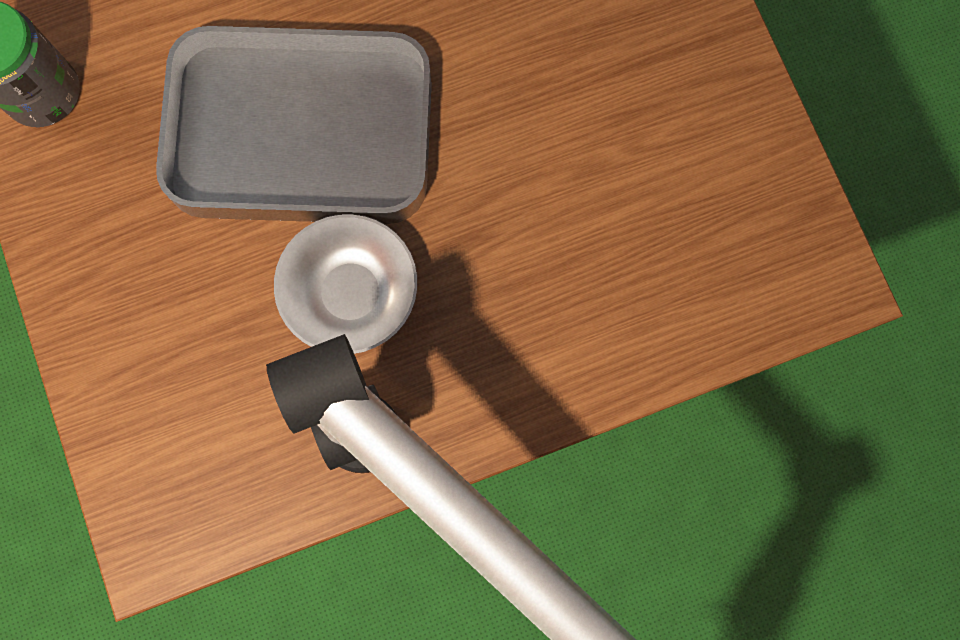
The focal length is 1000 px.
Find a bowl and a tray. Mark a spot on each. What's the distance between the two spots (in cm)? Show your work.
Bowl: at (345, 282), depth: about 109.2 cm
Tray: at (295, 124), depth: about 112.7 cm
Difference across the image: about 18.9 cm
Depth difference = 112.7 - 109.2 = 3.5 cm
Total distance = sqrt(difference across the image^2 + depth difference^2) = sqrt(18.9^2 + 3.5^2) = 19.2 cm
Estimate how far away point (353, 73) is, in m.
1.138
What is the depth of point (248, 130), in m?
1.125
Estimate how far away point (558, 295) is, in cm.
109.4
